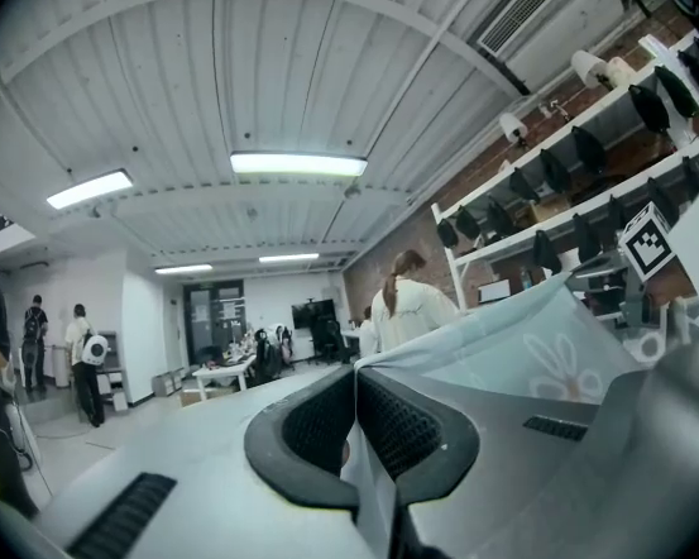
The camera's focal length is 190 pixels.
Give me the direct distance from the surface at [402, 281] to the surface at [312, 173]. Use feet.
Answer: 5.9
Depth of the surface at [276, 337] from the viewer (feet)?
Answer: 11.2
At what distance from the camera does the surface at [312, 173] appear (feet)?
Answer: 6.9
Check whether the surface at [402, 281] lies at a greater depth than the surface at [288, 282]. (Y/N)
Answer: N.
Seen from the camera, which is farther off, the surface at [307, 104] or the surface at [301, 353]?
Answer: surface at [301, 353]
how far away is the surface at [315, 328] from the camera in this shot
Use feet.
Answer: 15.4
